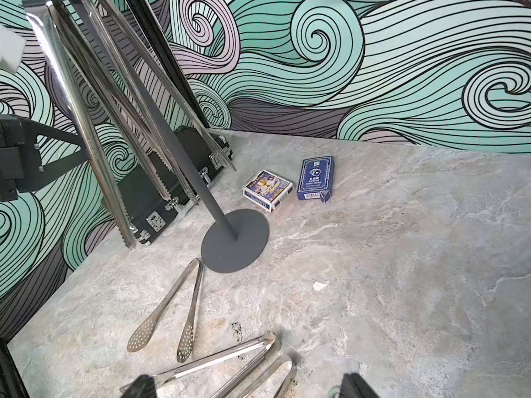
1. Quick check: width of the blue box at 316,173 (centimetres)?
6.1cm
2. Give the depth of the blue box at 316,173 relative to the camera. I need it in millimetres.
578mm
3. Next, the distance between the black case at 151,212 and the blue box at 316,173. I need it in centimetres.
36.1cm
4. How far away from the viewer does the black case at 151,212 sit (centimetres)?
64.8cm
